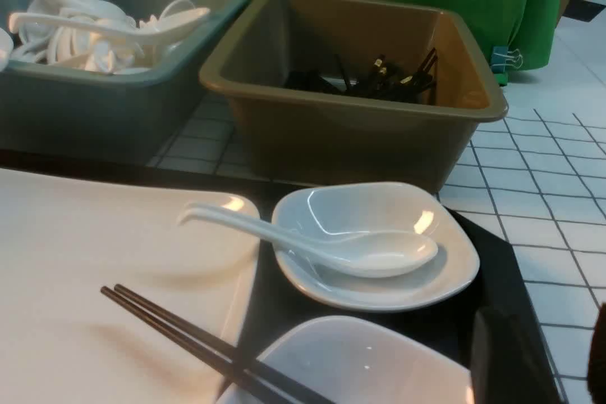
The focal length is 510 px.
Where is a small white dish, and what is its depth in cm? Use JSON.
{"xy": [355, 361], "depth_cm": 25.8}
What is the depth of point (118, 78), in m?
0.349
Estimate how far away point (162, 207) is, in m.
0.362
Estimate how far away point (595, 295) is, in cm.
35.9
